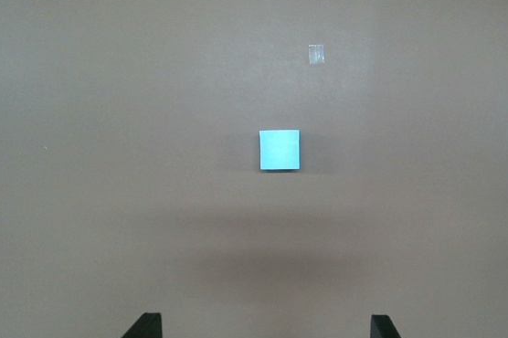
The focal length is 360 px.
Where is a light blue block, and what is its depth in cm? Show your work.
Position in the image: (280, 144)
Endpoints: (260, 149), (299, 149)
Span in the image = 299 - 260 = 39 px
True span ≈ 6.1 cm
Distance from the camera = focal length * true span / span in the image = 360 * 6.1 / 39 = 56.3 cm
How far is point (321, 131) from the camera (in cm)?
60.4
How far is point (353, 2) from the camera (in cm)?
57.1
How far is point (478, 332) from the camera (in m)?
0.672
